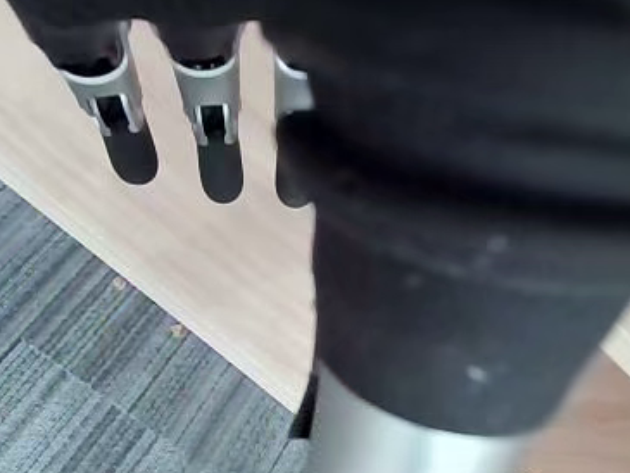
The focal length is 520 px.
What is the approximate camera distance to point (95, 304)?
1.880 ft

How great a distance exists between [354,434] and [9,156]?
57.2 centimetres

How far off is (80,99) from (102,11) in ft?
0.226

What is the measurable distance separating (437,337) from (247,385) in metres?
0.607

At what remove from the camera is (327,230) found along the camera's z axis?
5.9 cm

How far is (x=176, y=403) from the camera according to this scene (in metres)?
0.583

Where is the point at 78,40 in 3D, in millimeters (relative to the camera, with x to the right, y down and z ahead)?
(-44, -36, 99)

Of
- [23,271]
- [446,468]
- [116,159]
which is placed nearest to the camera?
[446,468]

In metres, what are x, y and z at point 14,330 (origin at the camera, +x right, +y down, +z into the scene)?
(-0.318, 0.099, 0.528)

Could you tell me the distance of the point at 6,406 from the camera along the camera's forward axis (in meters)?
0.503

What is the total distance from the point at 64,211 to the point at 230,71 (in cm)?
46.1

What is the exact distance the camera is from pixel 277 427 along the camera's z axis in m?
0.631

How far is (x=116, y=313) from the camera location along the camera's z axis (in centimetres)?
58.1

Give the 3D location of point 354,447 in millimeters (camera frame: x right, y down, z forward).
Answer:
(5, 27, 64)

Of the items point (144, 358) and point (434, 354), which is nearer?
point (434, 354)

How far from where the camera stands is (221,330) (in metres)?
0.587

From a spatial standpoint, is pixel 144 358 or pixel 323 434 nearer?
pixel 323 434

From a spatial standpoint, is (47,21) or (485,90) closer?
(485,90)

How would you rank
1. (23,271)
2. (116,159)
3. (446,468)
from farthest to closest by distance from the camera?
(23,271) → (116,159) → (446,468)

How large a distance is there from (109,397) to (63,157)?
262 millimetres

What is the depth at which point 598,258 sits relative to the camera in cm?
4.2

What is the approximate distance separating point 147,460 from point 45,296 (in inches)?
8.39

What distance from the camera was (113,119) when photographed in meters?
0.140
